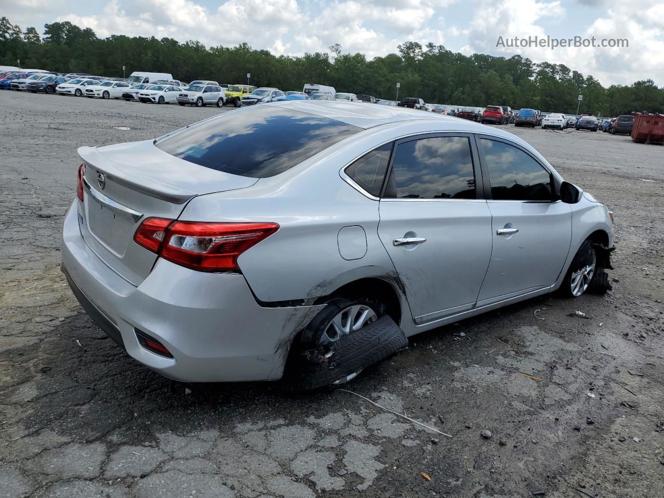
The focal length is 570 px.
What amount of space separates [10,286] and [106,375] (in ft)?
5.63

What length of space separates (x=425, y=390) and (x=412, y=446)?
0.61 metres

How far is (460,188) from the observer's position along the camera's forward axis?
392 centimetres

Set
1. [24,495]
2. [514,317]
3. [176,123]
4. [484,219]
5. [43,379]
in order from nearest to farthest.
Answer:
1. [24,495]
2. [43,379]
3. [484,219]
4. [514,317]
5. [176,123]

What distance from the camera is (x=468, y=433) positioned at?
10.3 feet

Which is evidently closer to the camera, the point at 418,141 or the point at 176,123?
the point at 418,141

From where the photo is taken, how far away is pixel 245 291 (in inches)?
108

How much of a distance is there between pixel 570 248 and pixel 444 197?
179cm

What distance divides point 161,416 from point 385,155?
1953 mm

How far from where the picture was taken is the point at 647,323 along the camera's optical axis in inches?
197

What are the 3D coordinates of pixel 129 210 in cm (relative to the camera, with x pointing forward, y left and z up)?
(289, 102, 19)

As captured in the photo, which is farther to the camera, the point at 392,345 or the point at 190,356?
the point at 392,345

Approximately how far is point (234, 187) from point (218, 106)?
43.5 metres

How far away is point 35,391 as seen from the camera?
10.3 ft

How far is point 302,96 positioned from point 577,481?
3826 centimetres

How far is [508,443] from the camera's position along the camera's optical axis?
3.09 meters

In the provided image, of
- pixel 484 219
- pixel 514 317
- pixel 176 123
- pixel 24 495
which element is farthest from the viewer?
pixel 176 123

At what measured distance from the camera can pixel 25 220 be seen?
6410 millimetres

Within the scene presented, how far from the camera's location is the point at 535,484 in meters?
2.80

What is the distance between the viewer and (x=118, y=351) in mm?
3672

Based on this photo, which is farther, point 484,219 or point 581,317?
point 581,317

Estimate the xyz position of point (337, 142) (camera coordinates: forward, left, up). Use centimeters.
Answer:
(340, -3, 63)

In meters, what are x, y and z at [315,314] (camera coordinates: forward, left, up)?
(3.06, 0.09, -0.35)
